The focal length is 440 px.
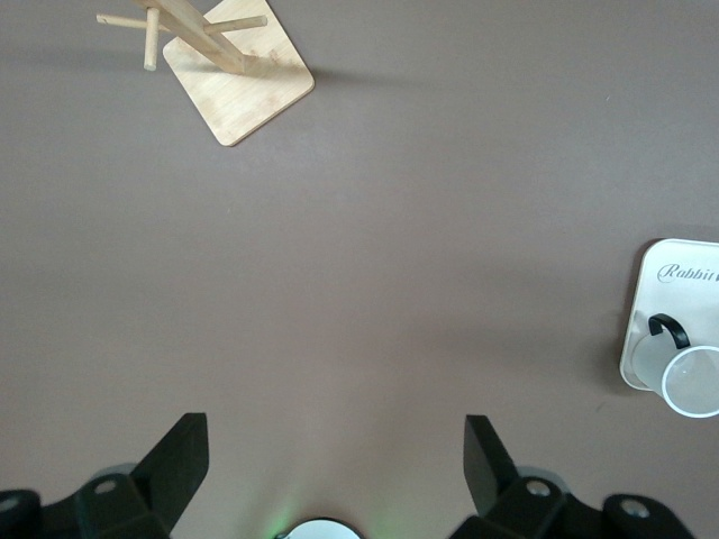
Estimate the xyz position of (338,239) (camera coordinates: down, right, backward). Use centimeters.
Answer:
(-5.0, -3.5, -63.5)

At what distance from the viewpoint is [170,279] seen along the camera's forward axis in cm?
66.4

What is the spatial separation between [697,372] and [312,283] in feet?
1.857

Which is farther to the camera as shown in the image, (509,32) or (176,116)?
(176,116)

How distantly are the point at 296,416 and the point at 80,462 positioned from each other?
1.271 feet

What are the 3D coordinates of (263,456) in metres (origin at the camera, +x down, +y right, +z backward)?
(0.296, -0.162, -0.703)

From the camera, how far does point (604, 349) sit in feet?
2.078

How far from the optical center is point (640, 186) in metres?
0.592

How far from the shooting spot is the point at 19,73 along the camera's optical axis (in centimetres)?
62.9

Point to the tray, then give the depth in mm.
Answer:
(674, 281), 608 mm

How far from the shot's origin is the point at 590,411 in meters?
0.651

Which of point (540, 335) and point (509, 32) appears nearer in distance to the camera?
point (509, 32)

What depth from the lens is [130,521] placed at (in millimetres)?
86

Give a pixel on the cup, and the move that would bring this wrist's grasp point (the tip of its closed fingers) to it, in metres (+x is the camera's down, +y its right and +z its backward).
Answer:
(691,381), offset (0.092, 0.482, -0.456)

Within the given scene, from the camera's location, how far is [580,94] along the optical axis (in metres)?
0.578

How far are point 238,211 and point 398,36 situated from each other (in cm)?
32.9

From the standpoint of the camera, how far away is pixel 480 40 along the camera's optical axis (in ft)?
1.891

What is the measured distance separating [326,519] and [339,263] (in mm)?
426
